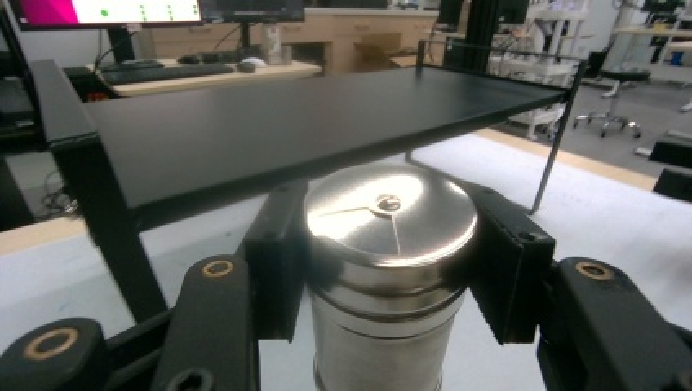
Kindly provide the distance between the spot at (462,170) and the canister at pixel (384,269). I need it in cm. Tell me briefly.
Looks like 51.5 centimetres.
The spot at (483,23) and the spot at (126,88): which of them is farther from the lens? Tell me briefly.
That's the spot at (483,23).
